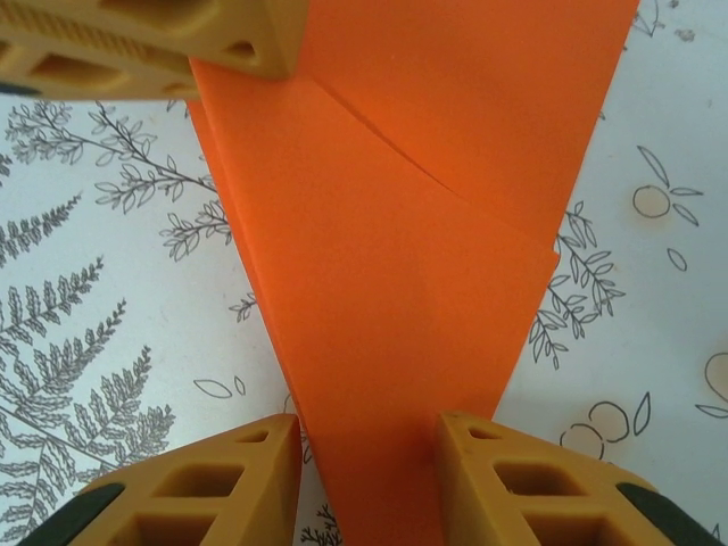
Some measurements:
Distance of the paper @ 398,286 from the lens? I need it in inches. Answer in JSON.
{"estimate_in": 3.8}
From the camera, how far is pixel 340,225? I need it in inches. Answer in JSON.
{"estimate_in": 3.7}
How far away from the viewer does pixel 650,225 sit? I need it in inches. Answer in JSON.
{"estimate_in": 4.1}
